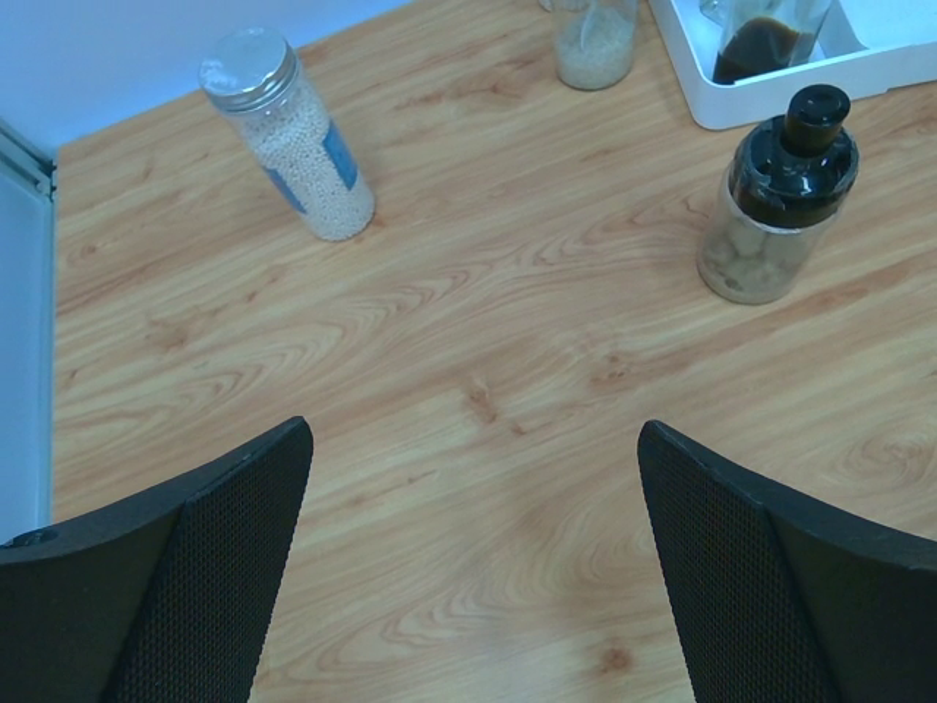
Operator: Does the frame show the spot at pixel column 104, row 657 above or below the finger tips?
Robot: The spot at pixel column 104, row 657 appears below the finger tips in the frame.
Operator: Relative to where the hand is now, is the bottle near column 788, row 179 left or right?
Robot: Right, I think.
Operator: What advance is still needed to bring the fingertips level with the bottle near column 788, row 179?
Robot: Looks like 6.6 in.
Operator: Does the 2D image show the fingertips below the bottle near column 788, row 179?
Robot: Yes.
